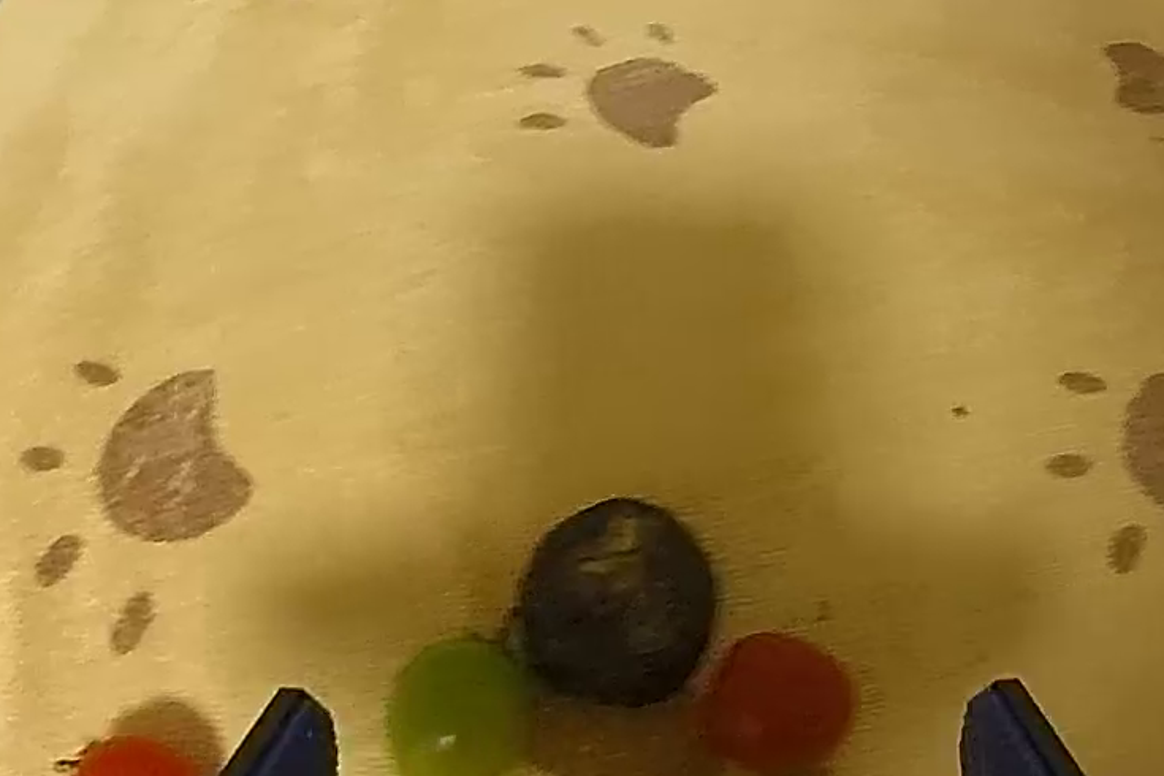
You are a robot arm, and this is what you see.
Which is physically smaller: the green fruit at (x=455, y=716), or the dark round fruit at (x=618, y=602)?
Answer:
green fruit
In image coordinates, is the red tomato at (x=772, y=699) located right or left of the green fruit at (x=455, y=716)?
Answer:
right
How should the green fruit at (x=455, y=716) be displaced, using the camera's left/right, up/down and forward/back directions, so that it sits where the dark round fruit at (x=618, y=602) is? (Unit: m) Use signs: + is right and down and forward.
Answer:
(+0.029, -0.019, +0.014)
